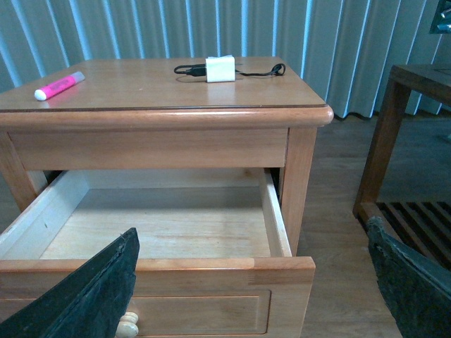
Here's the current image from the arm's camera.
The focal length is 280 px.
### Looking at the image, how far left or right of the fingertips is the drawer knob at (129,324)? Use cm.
Left 10.3 centimeters.

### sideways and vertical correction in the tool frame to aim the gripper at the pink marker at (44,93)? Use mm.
Left 264 millimeters, then down 29 millimeters.

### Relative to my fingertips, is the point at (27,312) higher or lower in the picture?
Lower.

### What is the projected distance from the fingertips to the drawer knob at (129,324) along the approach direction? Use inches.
3.4 inches.

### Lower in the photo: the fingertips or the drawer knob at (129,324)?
The drawer knob at (129,324).

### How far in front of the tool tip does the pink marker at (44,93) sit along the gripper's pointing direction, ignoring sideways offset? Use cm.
31.7 centimeters.

